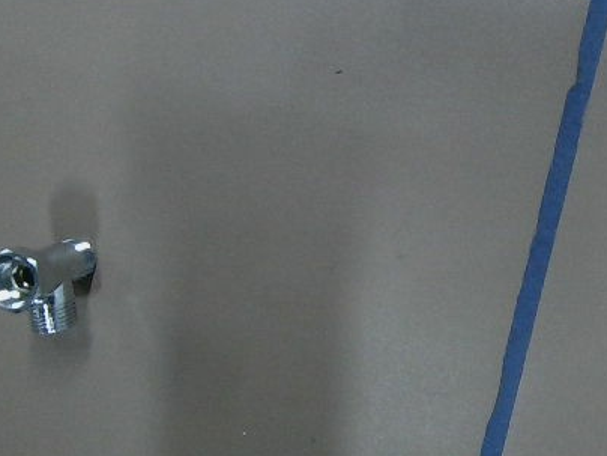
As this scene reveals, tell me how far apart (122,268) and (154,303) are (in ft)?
0.08

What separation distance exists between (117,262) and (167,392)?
6.9 centimetres

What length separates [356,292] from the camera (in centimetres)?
33.3

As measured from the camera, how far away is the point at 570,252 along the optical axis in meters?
0.31

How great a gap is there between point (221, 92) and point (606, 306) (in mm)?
206

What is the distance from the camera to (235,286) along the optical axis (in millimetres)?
342

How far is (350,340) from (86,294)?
0.437 ft

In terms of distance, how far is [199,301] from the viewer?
13.61 inches

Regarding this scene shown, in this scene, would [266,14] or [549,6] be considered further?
[266,14]

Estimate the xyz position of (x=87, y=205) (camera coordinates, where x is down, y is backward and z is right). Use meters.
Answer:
(-0.011, -0.349, -0.105)

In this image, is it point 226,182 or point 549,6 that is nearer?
point 549,6

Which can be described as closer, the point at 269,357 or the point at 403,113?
the point at 403,113

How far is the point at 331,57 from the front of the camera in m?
0.32

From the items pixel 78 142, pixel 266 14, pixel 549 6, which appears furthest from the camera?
pixel 78 142

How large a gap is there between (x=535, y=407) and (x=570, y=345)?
0.03m

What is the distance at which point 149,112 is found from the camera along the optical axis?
339 millimetres

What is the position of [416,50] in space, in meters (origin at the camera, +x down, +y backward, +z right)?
(-0.082, -0.316, 0.052)

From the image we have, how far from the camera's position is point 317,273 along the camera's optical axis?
0.34m

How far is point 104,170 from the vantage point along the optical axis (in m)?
0.35

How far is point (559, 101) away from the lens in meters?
0.31

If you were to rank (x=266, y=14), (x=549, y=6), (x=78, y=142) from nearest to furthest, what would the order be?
(x=549, y=6) < (x=266, y=14) < (x=78, y=142)

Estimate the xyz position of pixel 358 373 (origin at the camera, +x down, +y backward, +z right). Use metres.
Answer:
(0.070, -0.337, 0.027)

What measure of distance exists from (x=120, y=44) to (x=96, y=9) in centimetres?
2.0
